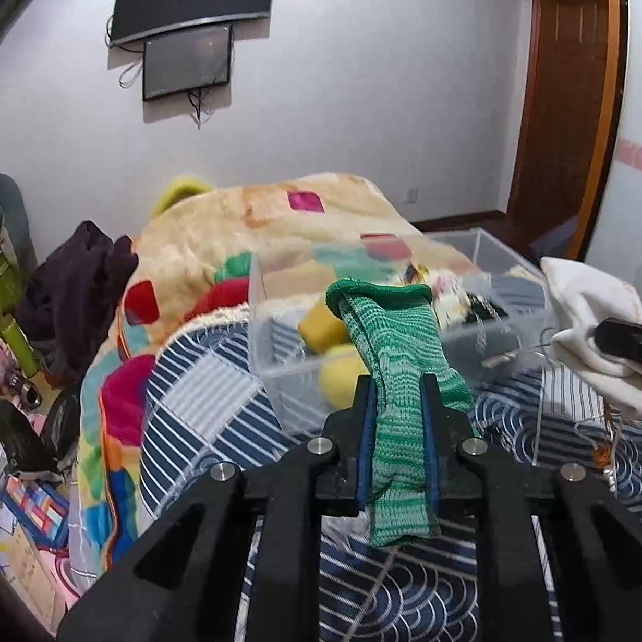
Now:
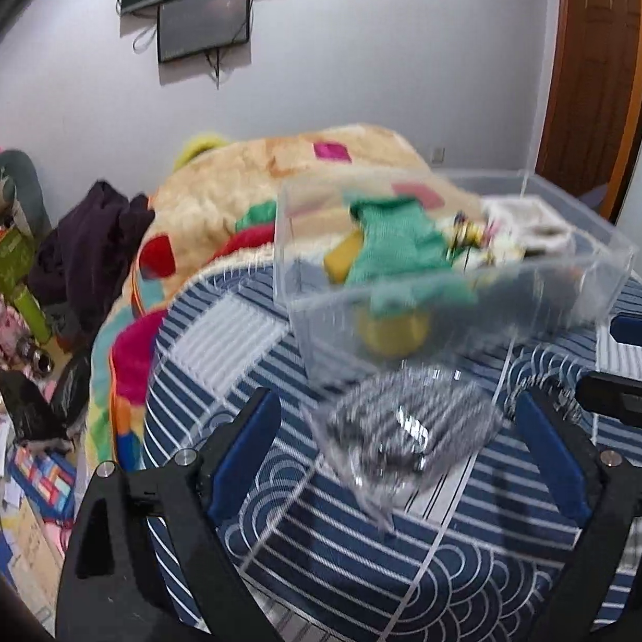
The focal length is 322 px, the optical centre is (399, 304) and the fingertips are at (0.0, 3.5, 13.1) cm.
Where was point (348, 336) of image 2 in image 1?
[314, 393]
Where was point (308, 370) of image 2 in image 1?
[280, 421]
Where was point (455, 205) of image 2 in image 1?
[422, 255]
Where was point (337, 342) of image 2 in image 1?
[304, 398]
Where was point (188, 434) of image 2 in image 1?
[182, 474]
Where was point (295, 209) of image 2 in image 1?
[269, 266]
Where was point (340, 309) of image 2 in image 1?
[308, 372]
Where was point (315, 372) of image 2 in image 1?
[285, 423]
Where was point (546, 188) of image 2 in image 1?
[499, 245]
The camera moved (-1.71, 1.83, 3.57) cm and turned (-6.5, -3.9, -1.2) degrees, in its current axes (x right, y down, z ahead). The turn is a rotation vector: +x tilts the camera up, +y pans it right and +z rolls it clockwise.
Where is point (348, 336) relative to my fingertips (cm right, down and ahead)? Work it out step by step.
Same point in image 1: (314, 393)
Lens distortion: too large to triangulate
Estimated depth ≈ 16.5 cm
Right of the camera = (x − centre x) × depth ÷ focal length = (348 − 399) × 16.5 ÷ 322 = -2.6 cm
Down from the camera = (y − centre y) × depth ÷ focal length = (336 − 304) × 16.5 ÷ 322 = 1.6 cm
From the fingertips = (right, down, depth) − fingertips = (-2.6, 1.6, 16.5) − (0.0, 3.5, 13.1) = (-2.6, -1.9, 3.4) cm
Is that point where the fingertips would close? no
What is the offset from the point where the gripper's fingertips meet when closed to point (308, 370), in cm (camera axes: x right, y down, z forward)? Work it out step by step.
Same point in image 1: (280, 421)
Lens distortion: too large to triangulate
Estimated depth ≈ 17.7 cm
Right of the camera ≈ -5.2 cm
Down from the camera ≈ 3.8 cm
From the fingertips = (right, down, depth) − fingertips = (-5.2, 3.8, 17.7) − (0.0, 3.5, 13.1) = (-5.2, 0.3, 4.6) cm
Is that point where the fingertips would close? no
